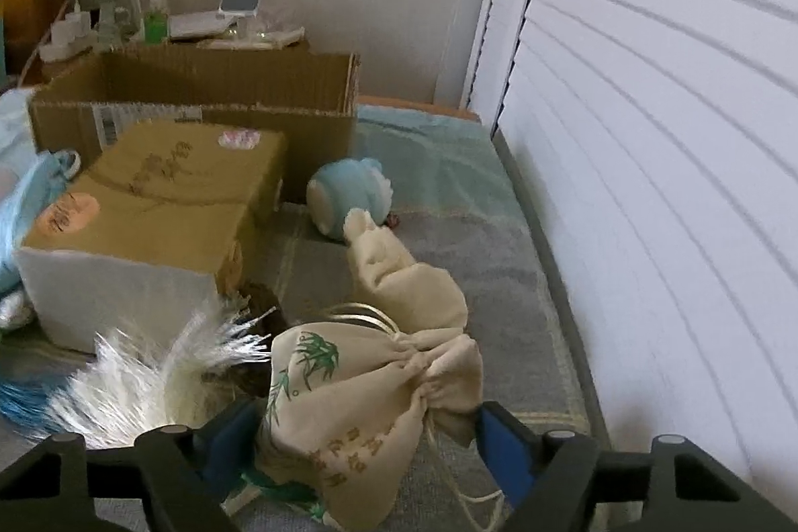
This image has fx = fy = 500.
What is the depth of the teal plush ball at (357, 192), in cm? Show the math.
Physical span ~ 4.8 cm
Endpoints: (310, 213), (387, 180)
Span in the image = sqrt((387 - 310)**2 + (213 - 180)**2) = 84 px
Depth = focal length * physical span / span in the image = 500 * 4.8 / 84 = 28.6 cm
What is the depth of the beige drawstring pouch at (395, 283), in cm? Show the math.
Physical span ~ 2.8 cm
Endpoints: (377, 308), (415, 259)
Span in the image = sqrt((415 - 377)**2 + (308 - 259)**2) = 62 px
Depth = focal length * physical span / span in the image = 500 * 2.8 / 62 = 22.6 cm
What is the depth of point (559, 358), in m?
0.245
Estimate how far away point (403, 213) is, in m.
0.318
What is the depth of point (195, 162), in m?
0.230
